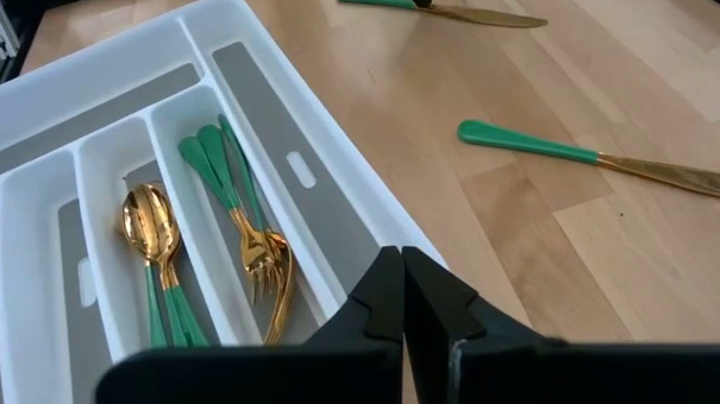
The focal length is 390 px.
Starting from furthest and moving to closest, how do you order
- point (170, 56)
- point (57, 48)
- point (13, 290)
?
point (57, 48), point (170, 56), point (13, 290)

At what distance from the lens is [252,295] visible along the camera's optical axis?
255 mm

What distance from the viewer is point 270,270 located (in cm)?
25.1

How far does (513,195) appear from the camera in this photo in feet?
0.903

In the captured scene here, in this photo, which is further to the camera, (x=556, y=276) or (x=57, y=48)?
(x=57, y=48)

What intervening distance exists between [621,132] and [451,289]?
0.939 ft

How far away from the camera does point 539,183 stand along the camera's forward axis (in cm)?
27.7

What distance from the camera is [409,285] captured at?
0.278 feet

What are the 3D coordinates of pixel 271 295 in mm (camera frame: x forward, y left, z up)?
(253, 57, -61)

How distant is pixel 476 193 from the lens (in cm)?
28.1

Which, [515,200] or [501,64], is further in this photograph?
[501,64]

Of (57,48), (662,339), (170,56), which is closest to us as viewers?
(662,339)

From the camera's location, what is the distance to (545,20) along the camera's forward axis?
14.80 inches

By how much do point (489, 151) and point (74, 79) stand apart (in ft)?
1.299

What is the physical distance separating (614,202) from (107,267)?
1.111 feet

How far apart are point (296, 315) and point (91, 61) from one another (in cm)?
33.0

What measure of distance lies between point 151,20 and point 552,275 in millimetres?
421

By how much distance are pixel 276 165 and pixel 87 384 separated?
19.2cm

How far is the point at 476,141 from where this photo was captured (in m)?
0.303

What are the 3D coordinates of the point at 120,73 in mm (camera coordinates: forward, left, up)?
(397, 243, 131)

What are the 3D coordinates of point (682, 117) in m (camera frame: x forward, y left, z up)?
(0.289, -0.243, 0.064)

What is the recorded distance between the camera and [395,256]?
0.097 meters
